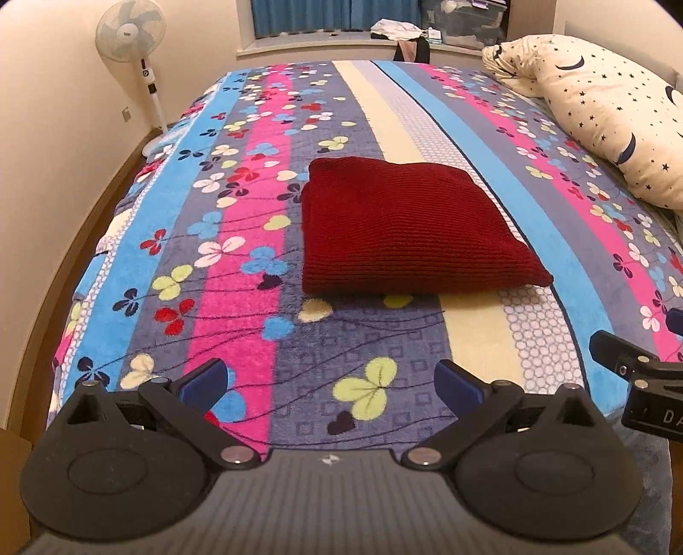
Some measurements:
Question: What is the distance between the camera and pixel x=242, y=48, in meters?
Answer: about 1.60 m

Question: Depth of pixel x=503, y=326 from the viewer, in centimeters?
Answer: about 37 cm

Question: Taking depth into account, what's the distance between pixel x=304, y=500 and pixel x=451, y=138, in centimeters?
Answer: about 86 cm

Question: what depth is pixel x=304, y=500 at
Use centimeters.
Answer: about 5 cm

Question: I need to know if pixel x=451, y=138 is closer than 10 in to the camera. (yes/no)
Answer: no

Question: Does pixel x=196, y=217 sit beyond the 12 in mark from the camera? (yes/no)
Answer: yes

